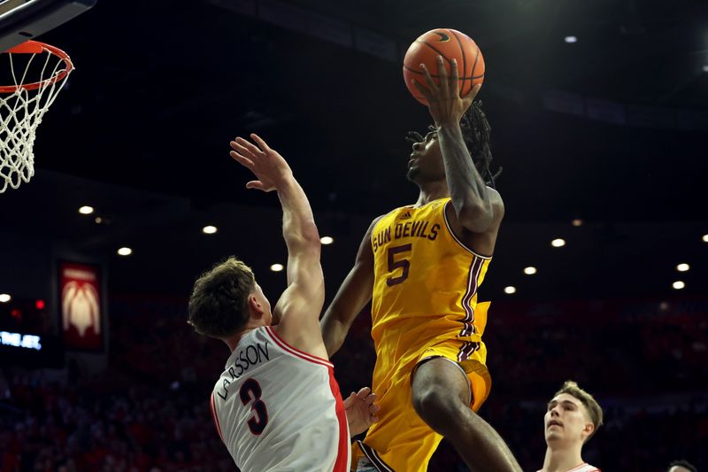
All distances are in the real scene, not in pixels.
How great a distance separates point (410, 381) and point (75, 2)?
193cm

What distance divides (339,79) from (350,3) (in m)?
0.96

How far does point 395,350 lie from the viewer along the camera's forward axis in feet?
13.7

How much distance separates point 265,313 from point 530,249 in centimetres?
1611

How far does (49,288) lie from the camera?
16.8 m

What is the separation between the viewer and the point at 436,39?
14.1 ft

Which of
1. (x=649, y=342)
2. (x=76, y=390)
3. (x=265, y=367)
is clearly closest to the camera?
(x=265, y=367)

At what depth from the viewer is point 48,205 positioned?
16.0 metres

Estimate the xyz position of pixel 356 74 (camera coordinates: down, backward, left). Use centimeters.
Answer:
(-210, -1316, -3)

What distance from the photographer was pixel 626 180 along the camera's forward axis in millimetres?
17281

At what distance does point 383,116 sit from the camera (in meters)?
14.0

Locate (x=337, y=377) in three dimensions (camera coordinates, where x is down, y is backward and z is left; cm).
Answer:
(287, -2050, 33)

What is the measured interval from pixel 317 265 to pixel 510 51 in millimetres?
10980

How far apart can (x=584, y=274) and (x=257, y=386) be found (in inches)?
719

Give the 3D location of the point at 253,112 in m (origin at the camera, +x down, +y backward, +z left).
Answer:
(-1.71, -13.98, 1.39)

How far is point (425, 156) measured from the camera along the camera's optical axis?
4.46 meters

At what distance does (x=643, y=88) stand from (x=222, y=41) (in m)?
7.70

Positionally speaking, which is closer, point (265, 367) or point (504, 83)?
point (265, 367)

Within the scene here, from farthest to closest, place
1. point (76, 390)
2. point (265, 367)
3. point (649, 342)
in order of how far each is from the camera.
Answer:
point (649, 342), point (76, 390), point (265, 367)

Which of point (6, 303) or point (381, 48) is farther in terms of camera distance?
point (6, 303)

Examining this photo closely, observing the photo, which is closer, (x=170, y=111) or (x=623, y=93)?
(x=170, y=111)

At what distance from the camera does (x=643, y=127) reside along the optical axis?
52.3 ft

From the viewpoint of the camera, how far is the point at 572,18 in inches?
525
